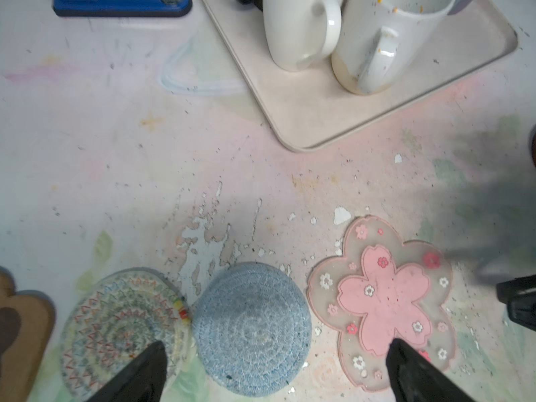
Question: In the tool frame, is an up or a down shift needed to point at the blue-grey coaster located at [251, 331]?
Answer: Down.

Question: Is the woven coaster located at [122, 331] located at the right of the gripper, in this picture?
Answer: No.

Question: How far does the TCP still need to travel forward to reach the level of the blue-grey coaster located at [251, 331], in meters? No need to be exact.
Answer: About 0.08 meters.

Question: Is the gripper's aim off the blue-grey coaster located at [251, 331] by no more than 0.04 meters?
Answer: No.

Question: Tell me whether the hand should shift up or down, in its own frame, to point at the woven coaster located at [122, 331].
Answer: Down.

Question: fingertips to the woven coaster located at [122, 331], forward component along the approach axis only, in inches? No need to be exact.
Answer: About 3 inches.

